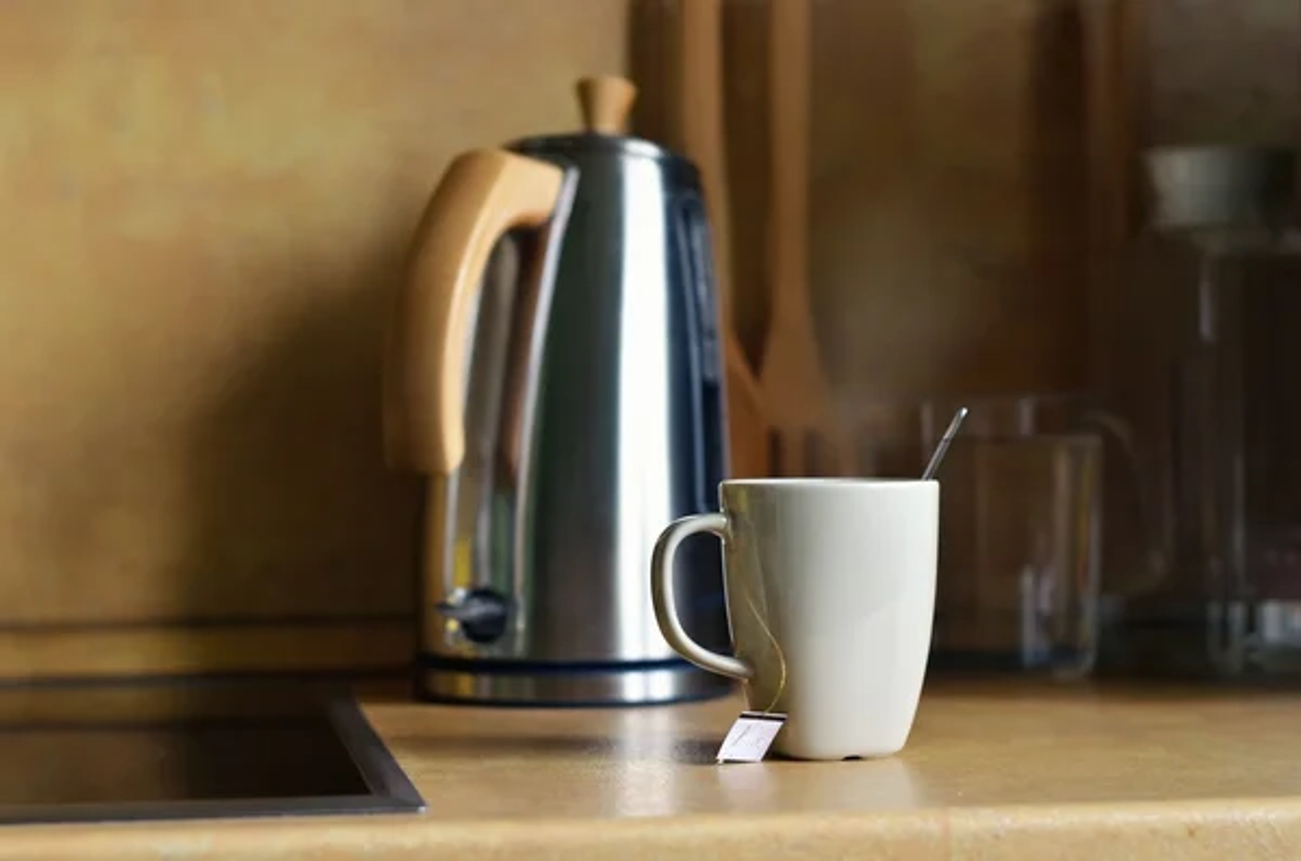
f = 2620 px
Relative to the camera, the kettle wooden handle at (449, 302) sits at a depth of 1070 mm.
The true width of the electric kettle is 146 mm.
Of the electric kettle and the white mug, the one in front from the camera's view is the white mug.
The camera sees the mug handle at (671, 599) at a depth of 994 mm.
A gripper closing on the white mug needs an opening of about 102 mm.
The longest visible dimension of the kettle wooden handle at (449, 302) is 137 mm.
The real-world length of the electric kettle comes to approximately 268 mm.
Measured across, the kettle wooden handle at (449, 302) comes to 28 mm.
